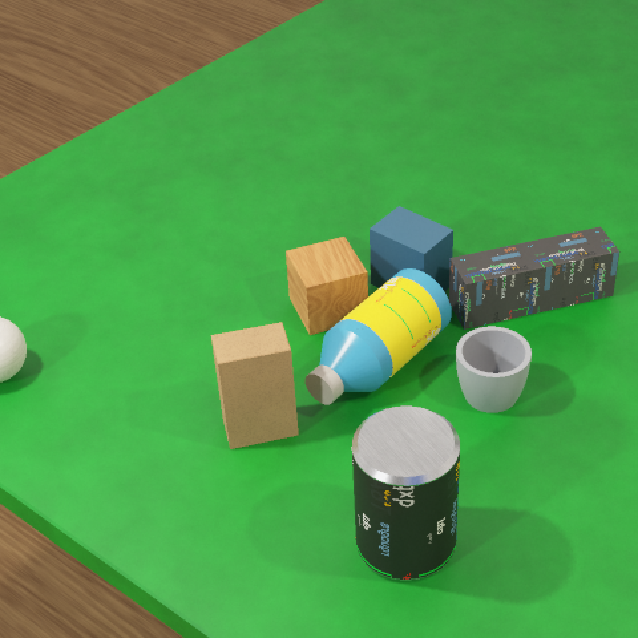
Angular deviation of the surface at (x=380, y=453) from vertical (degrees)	90
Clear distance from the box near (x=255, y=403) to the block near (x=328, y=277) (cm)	9.0
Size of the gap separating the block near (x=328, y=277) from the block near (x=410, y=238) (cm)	2.0
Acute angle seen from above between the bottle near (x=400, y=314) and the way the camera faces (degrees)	42
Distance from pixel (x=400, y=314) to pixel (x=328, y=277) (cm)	8.2
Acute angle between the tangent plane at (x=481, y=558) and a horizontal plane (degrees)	0
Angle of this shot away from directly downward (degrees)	49
